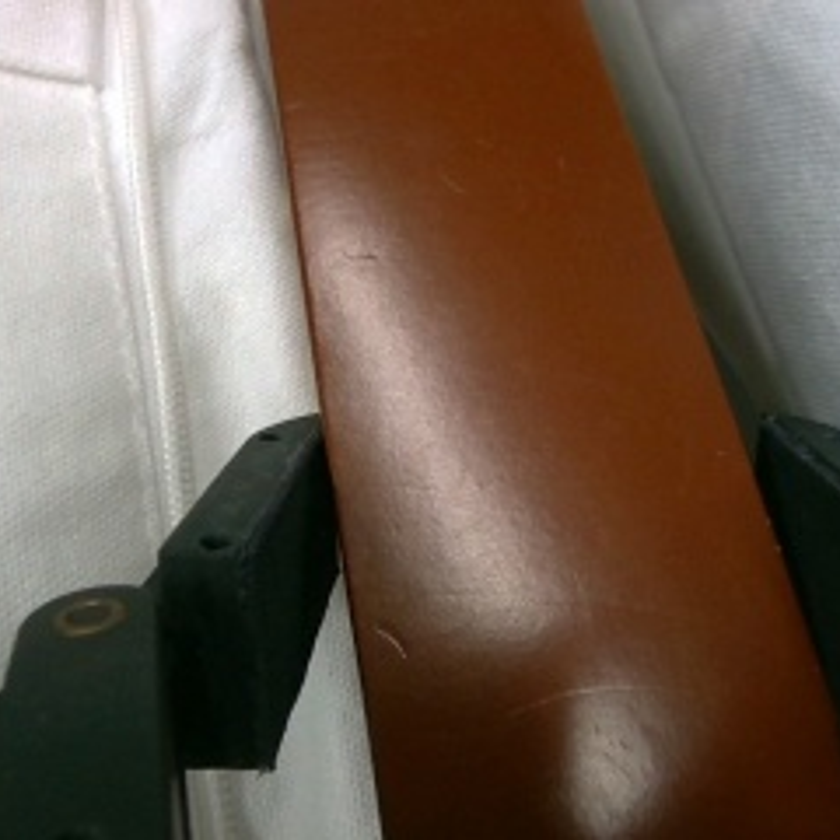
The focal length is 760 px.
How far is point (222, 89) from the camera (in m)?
0.14
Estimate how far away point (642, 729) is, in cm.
7.3
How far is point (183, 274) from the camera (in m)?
0.12
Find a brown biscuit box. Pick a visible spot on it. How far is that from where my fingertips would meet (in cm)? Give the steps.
Where the fingertips would meet: at (538, 463), depth ~ 11.2 cm
Brown biscuit box: at (526, 435), depth ~ 8.2 cm
Forward = object depth - fingertip depth = 8.2 - 11.2 = -3.0 cm
Right of the fingertips ~ -0.4 cm
Down from the fingertips ~ -0.5 cm
Straight-line distance = sqrt(forward**2 + right**2 + down**2) = sqrt((-3.0)**2 + (-0.4)**2 + (-0.5)**2) = 3.1 cm
